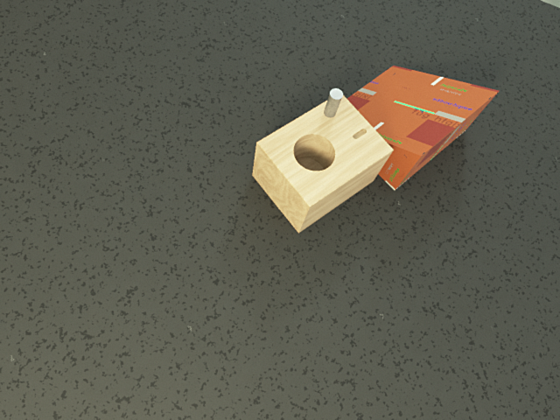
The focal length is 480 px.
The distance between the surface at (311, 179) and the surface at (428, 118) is 5 inches.
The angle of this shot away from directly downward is 24°.
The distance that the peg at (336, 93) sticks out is 1 inch.
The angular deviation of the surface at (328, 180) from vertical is 90°.
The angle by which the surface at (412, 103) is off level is 33°.
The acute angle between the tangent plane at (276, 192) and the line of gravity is 0°.
